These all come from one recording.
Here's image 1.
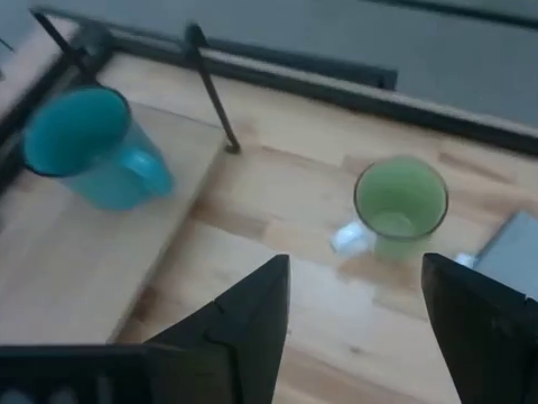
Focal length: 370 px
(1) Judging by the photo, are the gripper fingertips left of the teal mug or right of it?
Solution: right
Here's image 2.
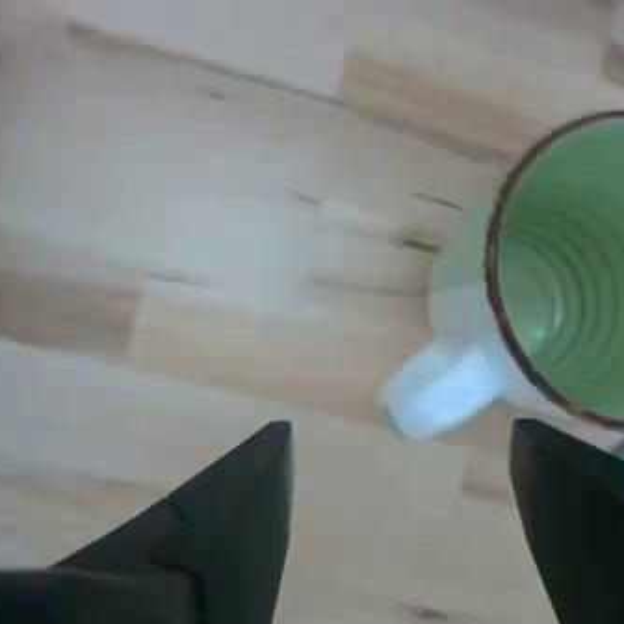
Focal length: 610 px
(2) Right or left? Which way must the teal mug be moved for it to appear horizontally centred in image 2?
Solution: left
